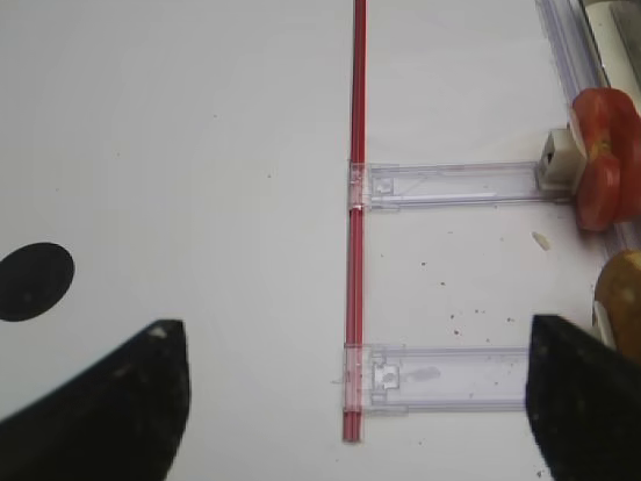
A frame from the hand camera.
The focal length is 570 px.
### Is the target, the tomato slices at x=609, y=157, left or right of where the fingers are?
Right.

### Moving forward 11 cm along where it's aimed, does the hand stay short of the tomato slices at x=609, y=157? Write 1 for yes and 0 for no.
1

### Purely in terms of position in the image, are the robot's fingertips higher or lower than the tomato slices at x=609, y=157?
Lower.

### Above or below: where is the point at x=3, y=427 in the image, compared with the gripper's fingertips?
Below.

